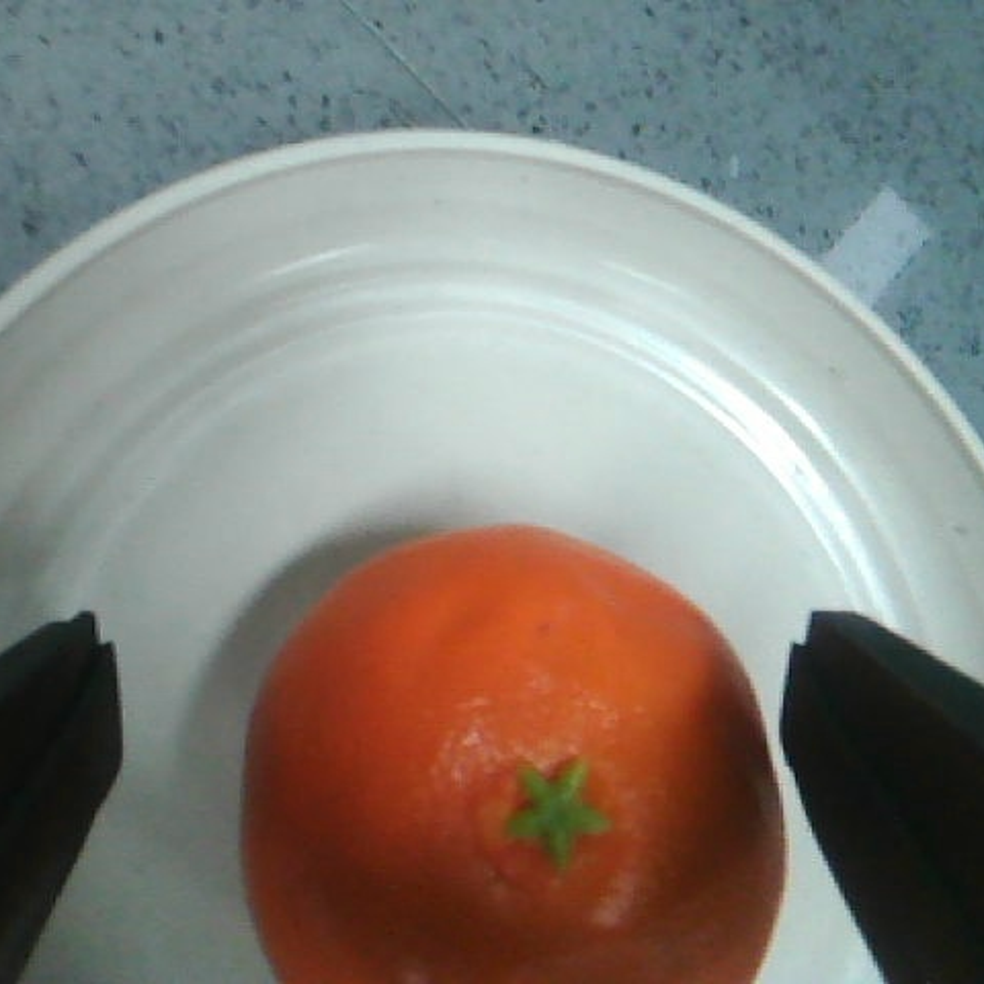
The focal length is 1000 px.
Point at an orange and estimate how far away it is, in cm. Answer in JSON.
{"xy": [515, 771], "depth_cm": 10.8}
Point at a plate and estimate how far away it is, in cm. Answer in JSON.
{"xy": [411, 349], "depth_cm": 17.5}
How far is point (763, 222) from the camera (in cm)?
21.3
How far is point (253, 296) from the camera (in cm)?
16.0
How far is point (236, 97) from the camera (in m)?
0.18
